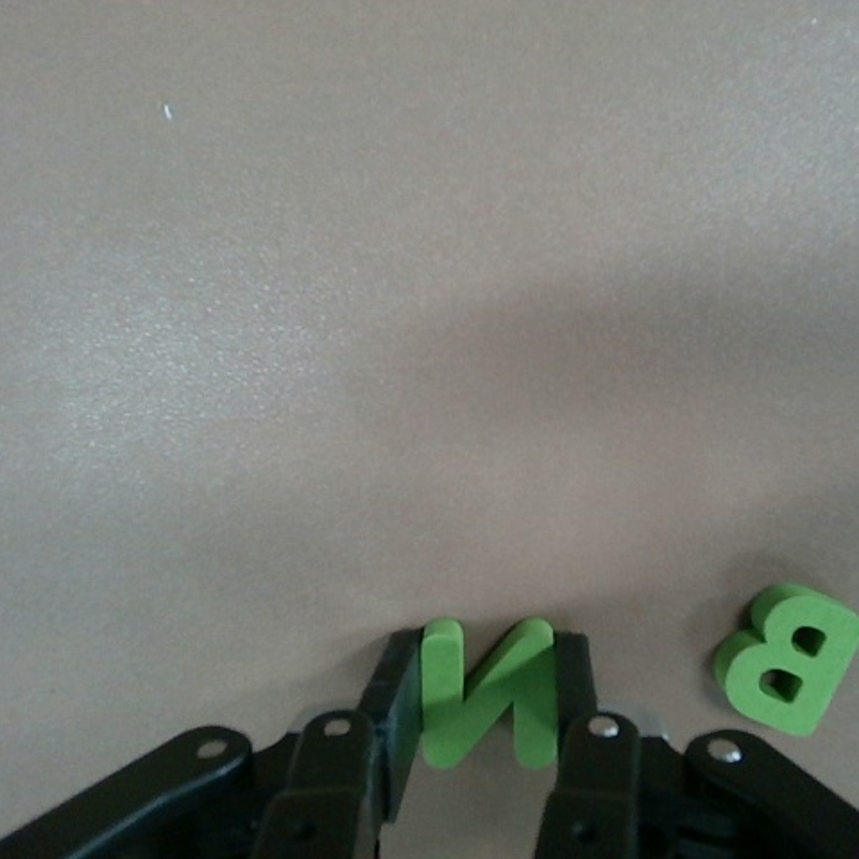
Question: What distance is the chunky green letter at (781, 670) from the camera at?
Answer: Its depth is about 6.3 inches.

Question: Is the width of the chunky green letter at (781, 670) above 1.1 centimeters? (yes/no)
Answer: yes

